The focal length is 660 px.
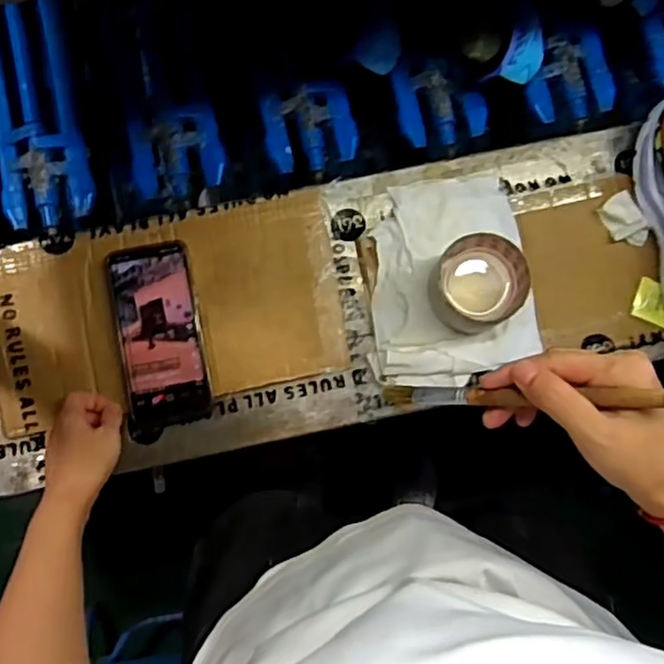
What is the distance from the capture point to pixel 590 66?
2.296ft

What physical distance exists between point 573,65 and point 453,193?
0.21 m

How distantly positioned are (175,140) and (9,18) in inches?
8.45

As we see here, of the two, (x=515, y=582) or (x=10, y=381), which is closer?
(x=515, y=582)

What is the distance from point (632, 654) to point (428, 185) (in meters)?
0.48

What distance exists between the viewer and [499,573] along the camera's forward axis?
1.351 feet

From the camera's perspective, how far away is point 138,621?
126.1 centimetres

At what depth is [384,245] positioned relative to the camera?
636 millimetres

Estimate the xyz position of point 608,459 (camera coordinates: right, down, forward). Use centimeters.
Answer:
(14.9, 6.9, 35.5)

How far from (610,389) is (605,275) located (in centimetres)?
31.4

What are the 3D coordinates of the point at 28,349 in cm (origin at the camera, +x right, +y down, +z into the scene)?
(-28.6, 1.6, 62.0)

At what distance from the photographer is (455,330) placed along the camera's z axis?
62.4 centimetres

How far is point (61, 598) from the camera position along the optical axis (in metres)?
0.45

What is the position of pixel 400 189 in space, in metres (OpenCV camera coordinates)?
(0.068, -0.141, 0.650)

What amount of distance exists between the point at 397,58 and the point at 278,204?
20.5 cm

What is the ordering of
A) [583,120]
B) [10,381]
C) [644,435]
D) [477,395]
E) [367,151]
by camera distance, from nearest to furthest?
[644,435] < [477,395] < [10,381] < [583,120] < [367,151]

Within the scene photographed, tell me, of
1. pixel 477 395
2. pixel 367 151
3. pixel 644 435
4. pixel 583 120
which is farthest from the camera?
pixel 367 151

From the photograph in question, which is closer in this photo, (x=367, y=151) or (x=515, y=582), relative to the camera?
(x=515, y=582)

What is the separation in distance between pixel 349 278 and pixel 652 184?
0.30 meters

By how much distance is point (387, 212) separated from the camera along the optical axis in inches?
25.36

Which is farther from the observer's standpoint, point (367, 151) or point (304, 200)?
point (367, 151)

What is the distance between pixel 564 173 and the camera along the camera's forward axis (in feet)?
2.15

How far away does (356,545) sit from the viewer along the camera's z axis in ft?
1.49
